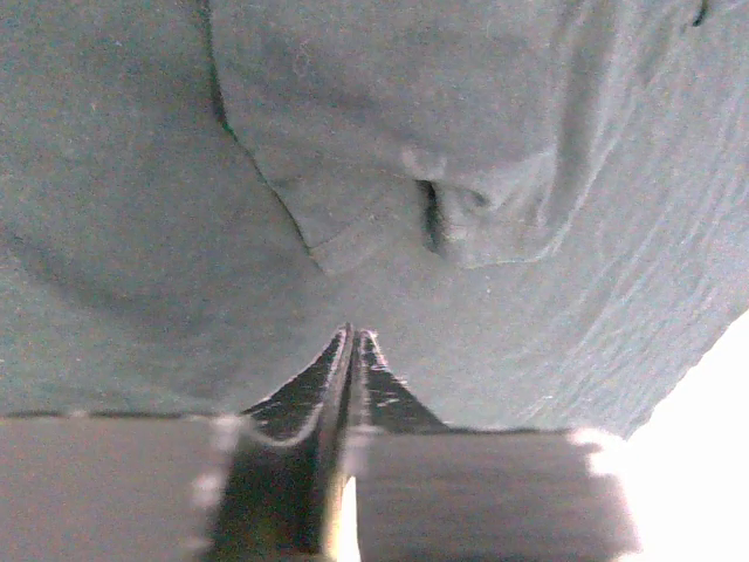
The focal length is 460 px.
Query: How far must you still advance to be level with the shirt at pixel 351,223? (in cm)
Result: Roughly 5.5 centimetres ahead of the tips.
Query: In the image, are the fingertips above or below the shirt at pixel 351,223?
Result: In the image, the fingertips are below the shirt at pixel 351,223.
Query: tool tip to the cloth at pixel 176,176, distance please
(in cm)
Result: 7.8 centimetres away.
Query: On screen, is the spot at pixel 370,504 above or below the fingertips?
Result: The spot at pixel 370,504 appears below the fingertips in the 2D image.
